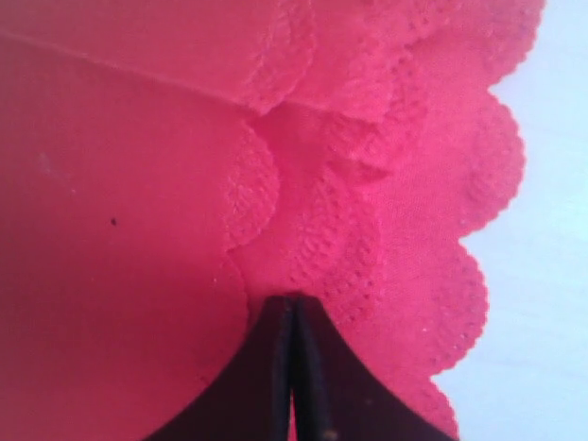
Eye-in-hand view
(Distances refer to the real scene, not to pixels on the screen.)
Distance between the point at <125, 147> and the point at <325, 326> please

My estimate is 5.9 centimeters.

Depth estimate for the point at <125, 147>, please.

It's about 10.4 centimeters away.

What's the camera's distance to the point at <251, 354>?

Maybe 8.8 centimeters.

Range to the point at <325, 326>?

The camera is 9.9 centimeters from the point at <325, 326>.

How long would a straight line from the point at <178, 310> to the point at <540, 79> be?

That's roughly 9.8 centimeters.

How far back from the lens is the point at <540, 79>?

I'd say 10.3 centimeters.

